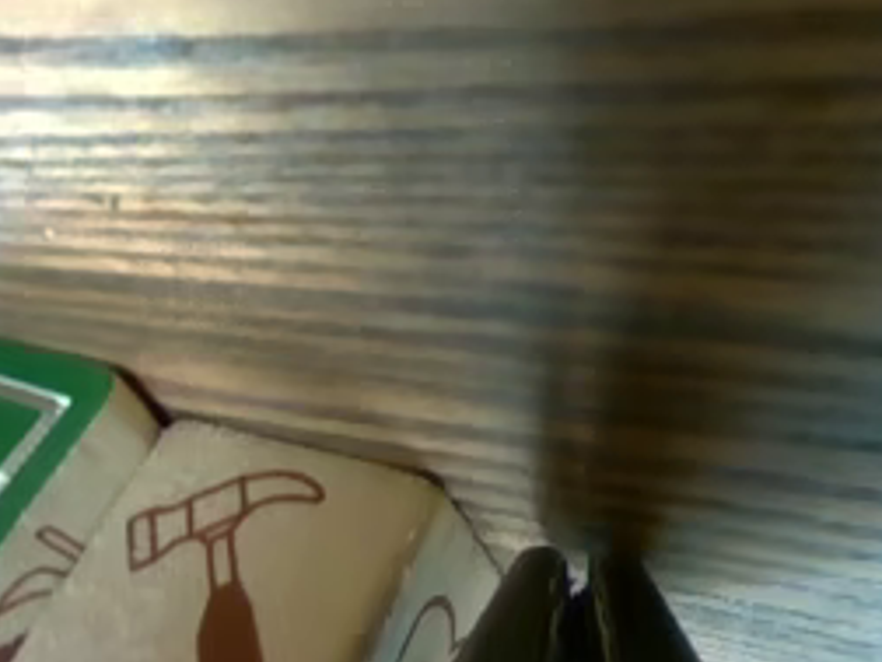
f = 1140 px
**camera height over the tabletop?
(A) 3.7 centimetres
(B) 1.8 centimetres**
A

